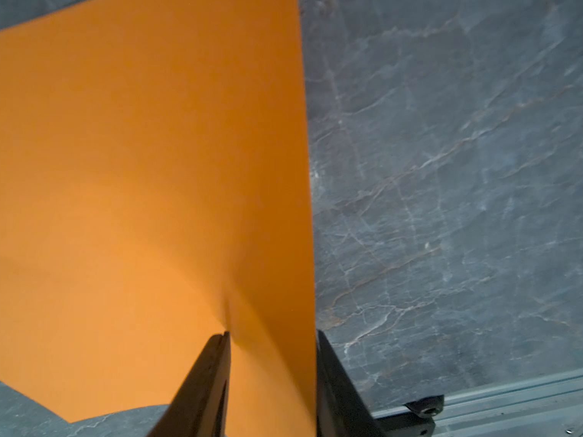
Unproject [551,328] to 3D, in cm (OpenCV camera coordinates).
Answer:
(17.6, 7.0, 20.0)

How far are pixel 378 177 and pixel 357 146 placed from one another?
16 mm

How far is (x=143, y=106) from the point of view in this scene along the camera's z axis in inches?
2.86

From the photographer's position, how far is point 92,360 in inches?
5.04

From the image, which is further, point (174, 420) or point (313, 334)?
point (313, 334)

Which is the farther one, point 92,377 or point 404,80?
point 92,377

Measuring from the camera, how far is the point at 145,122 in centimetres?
7.5

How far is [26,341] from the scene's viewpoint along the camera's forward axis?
0.111 m

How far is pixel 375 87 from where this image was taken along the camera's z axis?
0.285ft

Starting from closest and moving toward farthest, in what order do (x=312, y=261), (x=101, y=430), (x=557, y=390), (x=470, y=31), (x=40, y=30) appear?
(x=40, y=30), (x=470, y=31), (x=312, y=261), (x=101, y=430), (x=557, y=390)

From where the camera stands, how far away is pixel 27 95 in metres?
0.064

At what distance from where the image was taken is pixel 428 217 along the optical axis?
0.123 m

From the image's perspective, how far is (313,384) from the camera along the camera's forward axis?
7.5cm

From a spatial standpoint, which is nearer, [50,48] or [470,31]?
[50,48]

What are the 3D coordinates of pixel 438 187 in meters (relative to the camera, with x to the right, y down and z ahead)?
(0.061, -0.012, 0.115)

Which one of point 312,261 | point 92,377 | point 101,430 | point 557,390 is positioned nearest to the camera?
point 312,261

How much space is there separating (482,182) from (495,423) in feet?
0.968

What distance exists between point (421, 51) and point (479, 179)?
60mm

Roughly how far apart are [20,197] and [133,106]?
0.051 metres

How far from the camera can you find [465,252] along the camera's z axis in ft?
0.461

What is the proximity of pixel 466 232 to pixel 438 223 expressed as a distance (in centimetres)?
1.8

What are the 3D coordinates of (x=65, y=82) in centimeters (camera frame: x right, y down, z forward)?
(-6.4, -3.6, 6.5)

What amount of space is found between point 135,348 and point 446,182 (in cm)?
16.5
